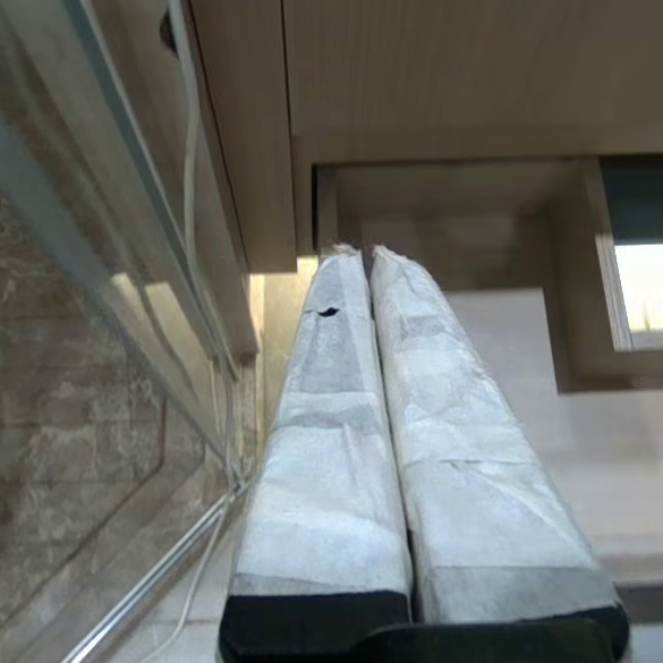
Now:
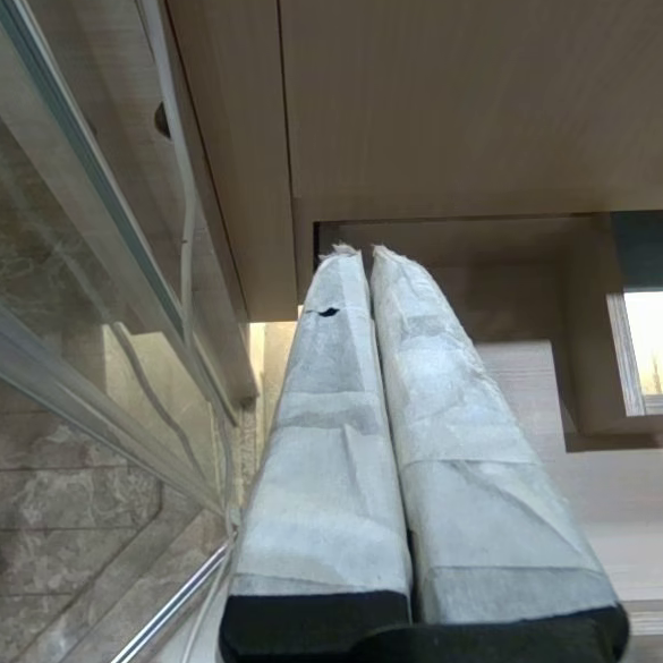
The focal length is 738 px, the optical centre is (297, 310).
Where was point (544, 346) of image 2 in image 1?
[536, 293]
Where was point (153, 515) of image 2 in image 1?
[155, 468]
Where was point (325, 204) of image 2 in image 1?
[323, 144]
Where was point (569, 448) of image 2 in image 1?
[560, 390]
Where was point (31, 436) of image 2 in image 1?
[35, 393]
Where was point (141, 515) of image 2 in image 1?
[143, 468]
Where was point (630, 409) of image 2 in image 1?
[618, 345]
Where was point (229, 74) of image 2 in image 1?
out of view
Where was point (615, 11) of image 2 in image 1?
out of view
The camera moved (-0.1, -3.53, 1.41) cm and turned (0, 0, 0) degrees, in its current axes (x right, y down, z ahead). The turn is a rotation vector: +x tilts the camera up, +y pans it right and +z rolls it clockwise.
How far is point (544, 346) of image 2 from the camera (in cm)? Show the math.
Same point in image 1: (536, 293)
Lens distortion: small
With the camera's turn undone = (536, 293) rotated by (0, 0, 0) degrees = (536, 293)
Shift in y = 293 − 346 = -53 px
Pixels from centre = 293 − 310 = -17 px
Depth = (focal length × move down − pixels from centre × move ahead) ÷ shift = (738 × (-3.53) − (-17) × 1.41) ÷ (-53) = (-2605.14 − (-23.97)) ÷ (-53) = -2581.17 ÷ (-53) = 48.7 cm
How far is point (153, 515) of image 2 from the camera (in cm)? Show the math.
Same point in image 1: (155, 468)
Lens distortion: small
With the camera's turn undone = (155, 468) rotated by (0, 0, 0) degrees = (155, 468)
Shift in y = 468 − 515 = -47 px
Pixels from centre = 468 − 310 = 158 px
Depth = (focal length × move down − pixels from centre × move ahead) ÷ shift = (738 × (-3.53) − 158 × 1.41) ÷ (-47) = (-2605.14 − 222.78) ÷ (-47) = -2827.92 ÷ (-47) = 60.2 cm
